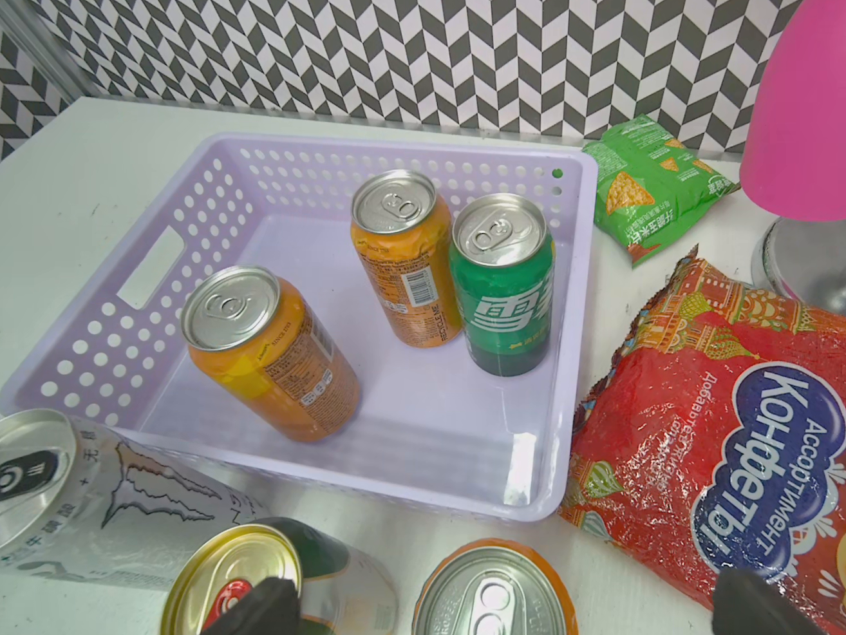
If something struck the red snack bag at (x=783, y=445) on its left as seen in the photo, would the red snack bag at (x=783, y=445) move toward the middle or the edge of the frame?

the edge

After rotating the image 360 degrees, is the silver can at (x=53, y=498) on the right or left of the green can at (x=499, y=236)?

left

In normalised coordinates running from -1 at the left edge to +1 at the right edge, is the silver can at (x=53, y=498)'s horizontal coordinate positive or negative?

negative

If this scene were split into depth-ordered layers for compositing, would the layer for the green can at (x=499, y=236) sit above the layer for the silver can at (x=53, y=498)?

no

